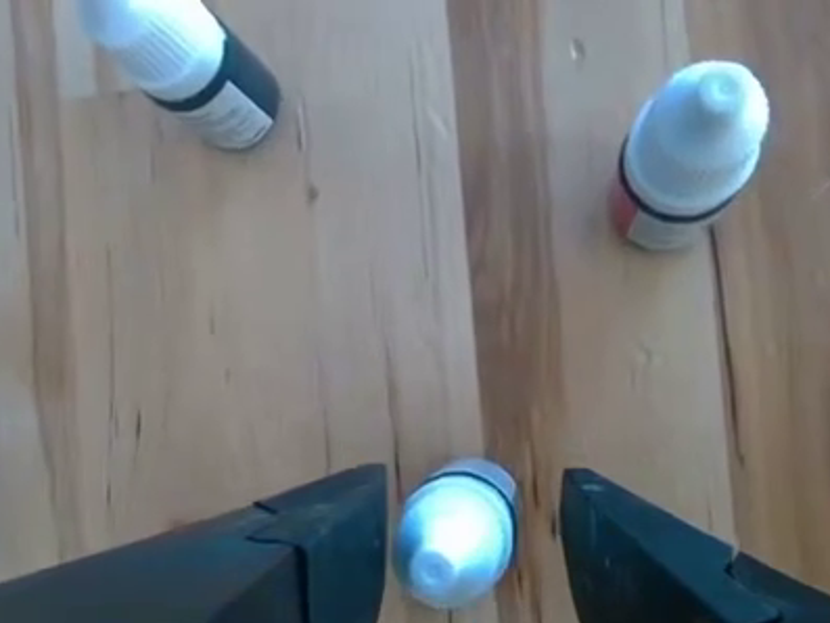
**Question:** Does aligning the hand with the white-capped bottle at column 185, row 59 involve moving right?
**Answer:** No

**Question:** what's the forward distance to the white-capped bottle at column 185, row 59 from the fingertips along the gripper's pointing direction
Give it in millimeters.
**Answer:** 27

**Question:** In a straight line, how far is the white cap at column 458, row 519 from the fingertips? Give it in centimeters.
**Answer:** 0.9

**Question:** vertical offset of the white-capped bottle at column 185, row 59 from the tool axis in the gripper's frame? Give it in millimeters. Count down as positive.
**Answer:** -66

